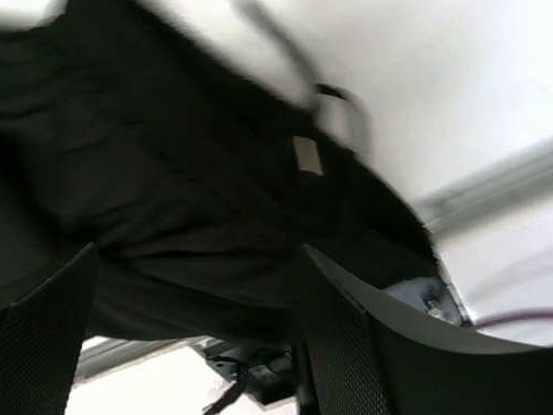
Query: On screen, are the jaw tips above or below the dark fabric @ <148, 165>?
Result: The jaw tips appear below the dark fabric @ <148, 165> in the image.
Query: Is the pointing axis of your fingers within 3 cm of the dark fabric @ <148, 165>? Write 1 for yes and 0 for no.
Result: 0
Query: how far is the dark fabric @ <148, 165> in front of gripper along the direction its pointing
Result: About 90 mm, forward only.
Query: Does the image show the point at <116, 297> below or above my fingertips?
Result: The point at <116, 297> appears below the fingertips in the image.
